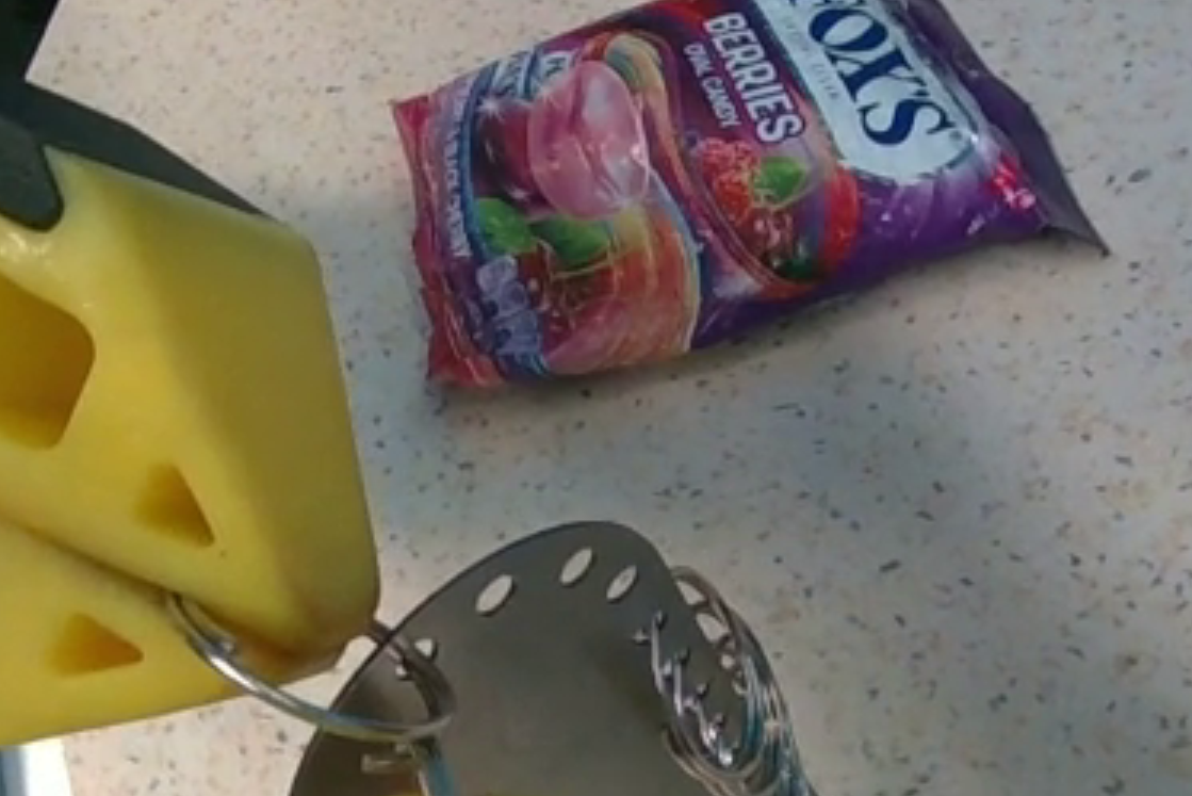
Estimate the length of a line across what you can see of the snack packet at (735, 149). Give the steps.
Real size ~ 15.9 cm
Opposite edges: (416, 232), (1001, 81)
Size in pixels = sqrt((1001 - 416)**2 + (232 - 81)**2) = 604 px
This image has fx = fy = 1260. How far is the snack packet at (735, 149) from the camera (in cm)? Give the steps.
Depth = focal length * real size / size in pixels = 1260 * 15.9 / 604 = 33.2 cm
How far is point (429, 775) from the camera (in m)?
0.09
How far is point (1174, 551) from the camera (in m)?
0.25
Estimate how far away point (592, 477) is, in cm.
29.8
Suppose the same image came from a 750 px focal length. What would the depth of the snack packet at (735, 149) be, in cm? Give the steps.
Depth = focal length * real size / size in pixels = 750 * 15.9 / 604 = 19.7 cm
